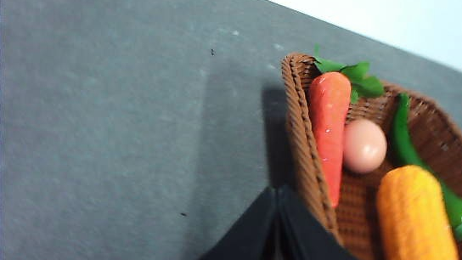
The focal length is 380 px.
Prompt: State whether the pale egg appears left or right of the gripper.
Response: right

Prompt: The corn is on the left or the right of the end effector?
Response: right

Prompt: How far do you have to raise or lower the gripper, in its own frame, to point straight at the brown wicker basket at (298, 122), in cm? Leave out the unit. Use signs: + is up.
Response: -4.4

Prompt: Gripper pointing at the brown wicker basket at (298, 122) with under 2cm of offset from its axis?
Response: No

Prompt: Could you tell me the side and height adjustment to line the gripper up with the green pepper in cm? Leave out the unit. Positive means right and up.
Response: [14.4, -11.9]

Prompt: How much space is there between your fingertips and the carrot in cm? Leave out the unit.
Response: 21.9

